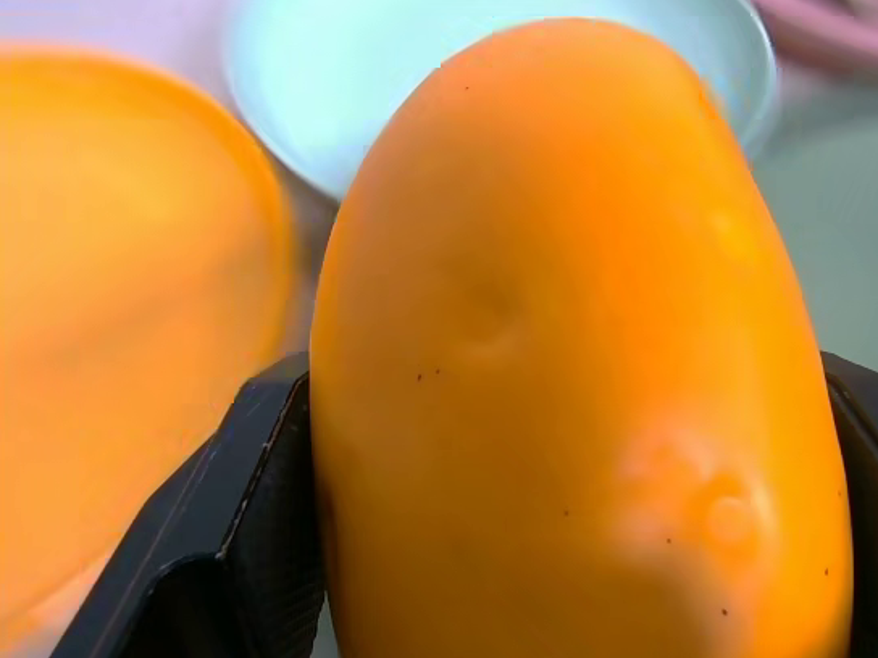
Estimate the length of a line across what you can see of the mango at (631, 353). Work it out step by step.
Actual size ≈ 5.8 cm
Edges: (310, 353), (819, 353)
Size in the image = 819 − 310 = 509 px
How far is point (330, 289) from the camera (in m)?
0.077
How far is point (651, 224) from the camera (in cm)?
6.1
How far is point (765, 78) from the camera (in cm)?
23.4
